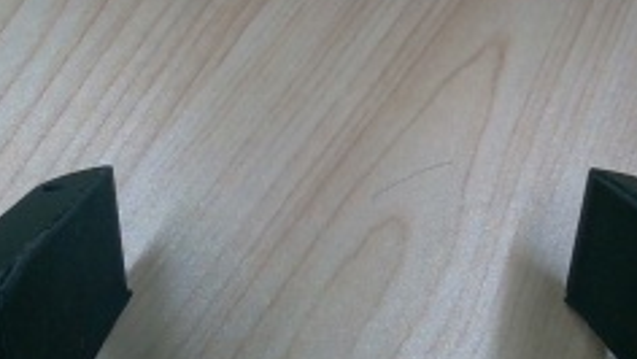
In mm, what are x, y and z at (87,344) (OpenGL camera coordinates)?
(-30, -21, -75)

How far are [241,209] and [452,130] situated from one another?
0.04 metres

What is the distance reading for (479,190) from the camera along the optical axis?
11.3 centimetres

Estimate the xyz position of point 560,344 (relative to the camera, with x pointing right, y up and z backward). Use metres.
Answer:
(0.041, -0.028, -0.099)

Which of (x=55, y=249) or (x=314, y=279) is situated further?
(x=314, y=279)

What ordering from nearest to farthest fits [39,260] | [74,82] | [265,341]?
[39,260], [265,341], [74,82]

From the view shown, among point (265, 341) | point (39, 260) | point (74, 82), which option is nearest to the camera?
point (39, 260)

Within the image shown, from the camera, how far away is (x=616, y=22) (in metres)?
0.14

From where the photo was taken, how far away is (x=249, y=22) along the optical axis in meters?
0.13

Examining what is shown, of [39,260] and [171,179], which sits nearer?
[39,260]

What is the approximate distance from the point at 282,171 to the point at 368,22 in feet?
0.14

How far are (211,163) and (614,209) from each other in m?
0.07

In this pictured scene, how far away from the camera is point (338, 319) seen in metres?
0.10

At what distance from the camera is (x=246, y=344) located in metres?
0.10

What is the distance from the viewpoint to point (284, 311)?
100mm

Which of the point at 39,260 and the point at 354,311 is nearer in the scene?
the point at 39,260

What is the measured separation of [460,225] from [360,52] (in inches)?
1.73

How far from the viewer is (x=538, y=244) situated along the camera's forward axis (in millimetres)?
108

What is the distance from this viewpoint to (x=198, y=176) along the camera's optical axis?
0.368ft

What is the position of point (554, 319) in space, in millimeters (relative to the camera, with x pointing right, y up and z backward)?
(41, -24, -102)

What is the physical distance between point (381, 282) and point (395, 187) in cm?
1.9

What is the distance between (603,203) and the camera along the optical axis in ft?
0.27
